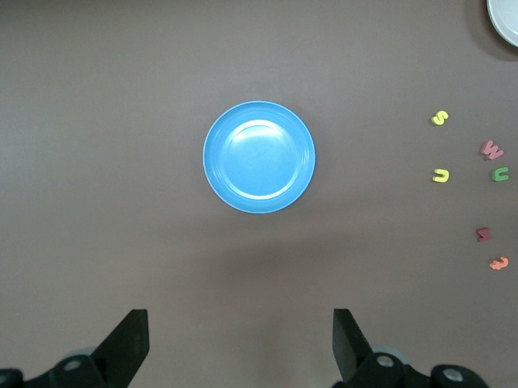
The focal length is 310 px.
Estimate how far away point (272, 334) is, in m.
0.630
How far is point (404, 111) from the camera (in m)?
0.555
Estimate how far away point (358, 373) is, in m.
0.101
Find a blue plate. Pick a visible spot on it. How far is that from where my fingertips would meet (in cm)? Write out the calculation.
Where the fingertips would meet: pixel (241, 315), depth ≈ 16.4 cm
Blue plate: pixel (260, 147), depth ≈ 56.5 cm
Forward = object depth − fingertip depth = 56.5 − 16.4 = 40.1 cm
Right of the fingertips ≈ 0.8 cm
Down from the fingertips ≈ -15.2 cm
Total distance = √(forward² + right² + down²) = √(40.1² + 0.8² + (-15.2)²) = 42.9 cm
